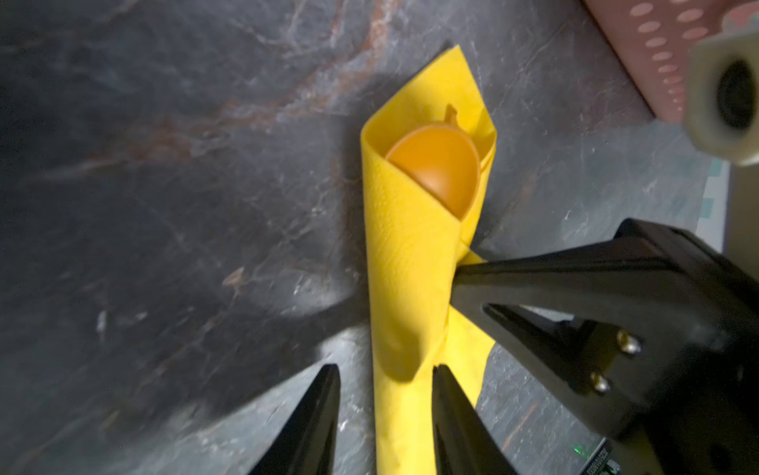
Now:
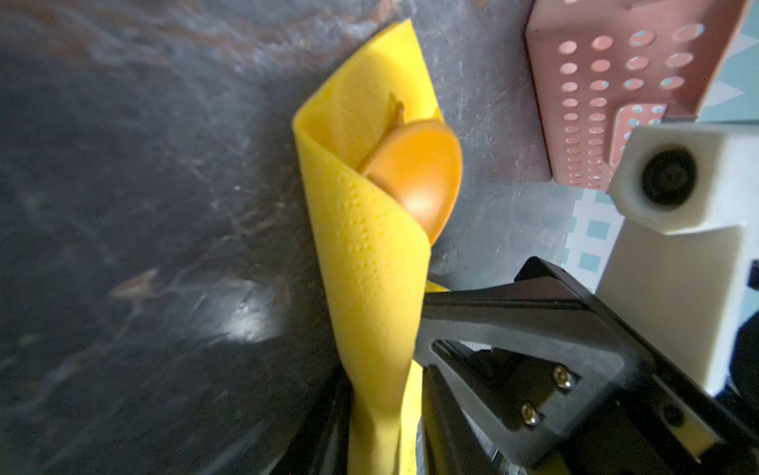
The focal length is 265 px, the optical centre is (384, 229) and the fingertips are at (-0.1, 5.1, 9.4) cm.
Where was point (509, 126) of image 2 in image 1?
[560, 79]
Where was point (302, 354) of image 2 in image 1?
[349, 320]
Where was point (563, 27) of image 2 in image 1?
out of view
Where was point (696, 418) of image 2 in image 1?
out of view
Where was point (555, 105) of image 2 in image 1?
[628, 36]
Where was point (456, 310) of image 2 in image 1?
[501, 277]
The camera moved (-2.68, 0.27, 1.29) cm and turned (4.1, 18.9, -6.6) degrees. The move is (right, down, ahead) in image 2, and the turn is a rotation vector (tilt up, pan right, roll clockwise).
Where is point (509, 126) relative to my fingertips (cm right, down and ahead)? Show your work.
Same point in image 1: (560, 79)
Lens distortion: small
Corrected for the turn = (560, 79) rotated by (-4.1, -18.9, 6.6) degrees = (462, 135)
Parallax in x = 462 - 509 = -47 px
Pixels from centre = 462 - 384 = 78 px
Depth = (focal length * move right - pixels from centre * move ahead) / parallax = (265 * (-2.68) - 78 * 1.29) / (-47) = (-710.2 - 100.62) / (-47) = -810.82 / (-47) = 17.3 cm
Right of the camera: about 8.2 cm
Down from the camera: about -6.3 cm
Offset = (right, down, depth) - fingertips = (8.2, -6.3, 17.3) - (-0.1, 5.1, 9.4) = (8.3, -11.4, 7.9) cm
Between the fingers? no
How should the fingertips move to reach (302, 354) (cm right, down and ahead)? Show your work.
Same point in image 1: (349, 320)
Lens distortion: small
Corrected for the turn = (349, 320) rotated by (-4.1, -18.9, 6.6) degrees = (236, 343)
Parallax in x = 236 - 302 = -66 px
Pixels from centre = 236 - 384 = -148 px
Depth = (focal length * move right - pixels from centre * move ahead) / parallax = (265 * (-2.68) - (-148) * 1.29) / (-66) = (-710.2 - (-190.92)) / (-66) = -519.28 / (-66) = 7.9 cm
Right of the camera: about -2.4 cm
Down from the camera: about 3.5 cm
Offset = (right, down, depth) - fingertips = (-2.4, 3.5, 7.9) - (-0.1, 5.1, 9.4) = (-2.3, -1.6, -1.5) cm
Between the fingers? no
